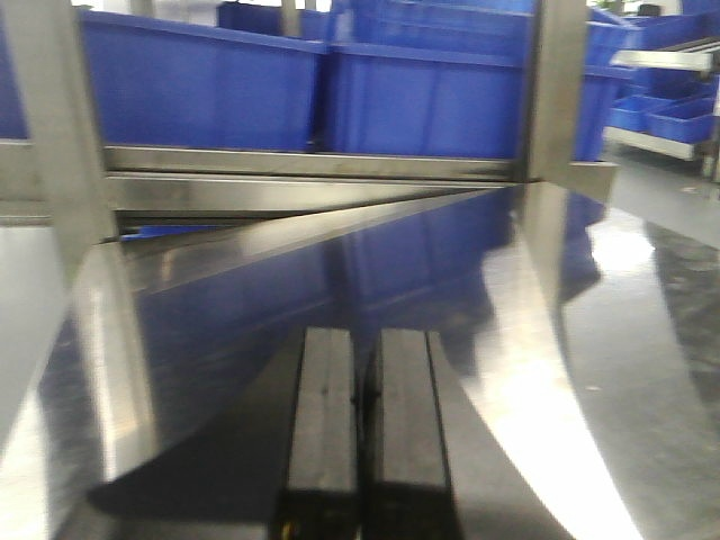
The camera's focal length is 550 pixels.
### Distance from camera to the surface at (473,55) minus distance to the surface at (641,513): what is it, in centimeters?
51.3

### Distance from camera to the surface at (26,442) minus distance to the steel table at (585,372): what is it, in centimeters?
-5.8

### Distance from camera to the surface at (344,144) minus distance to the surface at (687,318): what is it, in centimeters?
33.5

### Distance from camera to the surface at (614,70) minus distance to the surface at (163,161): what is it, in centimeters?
18.3

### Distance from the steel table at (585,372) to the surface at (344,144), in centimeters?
48.6

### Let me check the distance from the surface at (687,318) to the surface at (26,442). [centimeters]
46.3

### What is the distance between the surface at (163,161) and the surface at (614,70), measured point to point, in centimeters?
65.8

